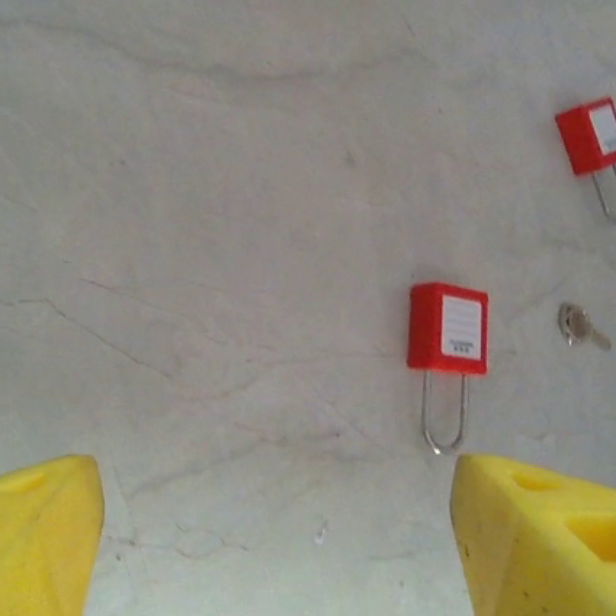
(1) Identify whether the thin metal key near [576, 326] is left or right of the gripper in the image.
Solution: right
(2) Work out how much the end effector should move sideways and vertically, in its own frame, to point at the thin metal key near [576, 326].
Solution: 19.6 cm right and 12.2 cm down
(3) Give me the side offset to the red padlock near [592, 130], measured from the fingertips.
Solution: 21.2 cm right
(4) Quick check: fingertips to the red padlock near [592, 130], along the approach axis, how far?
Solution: 30.9 cm
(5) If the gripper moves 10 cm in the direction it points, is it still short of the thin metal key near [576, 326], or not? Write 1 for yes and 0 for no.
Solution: 1
